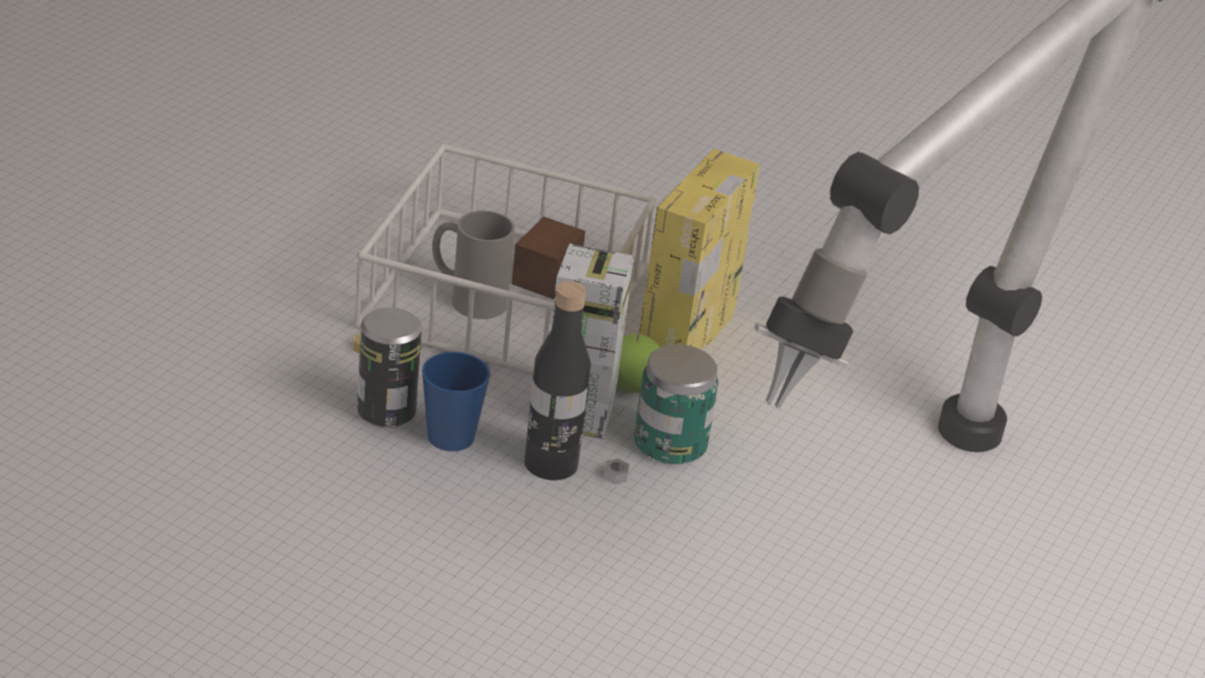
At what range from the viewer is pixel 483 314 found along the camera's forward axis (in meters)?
2.544

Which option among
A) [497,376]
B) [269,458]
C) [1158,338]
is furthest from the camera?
[1158,338]

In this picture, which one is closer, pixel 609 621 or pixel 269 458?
pixel 609 621

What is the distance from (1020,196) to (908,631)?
92.0 cm

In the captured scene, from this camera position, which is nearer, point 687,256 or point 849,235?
point 849,235

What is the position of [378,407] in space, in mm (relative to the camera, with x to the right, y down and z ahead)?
(-244, 75, 2341)

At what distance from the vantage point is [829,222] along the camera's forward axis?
280.8 centimetres

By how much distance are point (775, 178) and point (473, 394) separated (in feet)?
2.474

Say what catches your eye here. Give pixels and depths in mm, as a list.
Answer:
- can (389, 367): 2309 mm
- mug (479, 260): 2500 mm

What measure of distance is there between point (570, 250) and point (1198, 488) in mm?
767

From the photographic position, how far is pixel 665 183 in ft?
9.338

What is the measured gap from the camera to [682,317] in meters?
2.449

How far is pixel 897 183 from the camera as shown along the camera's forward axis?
1975 mm

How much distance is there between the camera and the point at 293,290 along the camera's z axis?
8.388 ft

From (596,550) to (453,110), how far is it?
0.911 metres

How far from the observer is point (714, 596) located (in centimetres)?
219.4

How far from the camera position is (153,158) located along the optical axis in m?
2.763

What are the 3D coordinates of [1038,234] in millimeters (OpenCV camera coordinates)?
(469, -112, 2304)
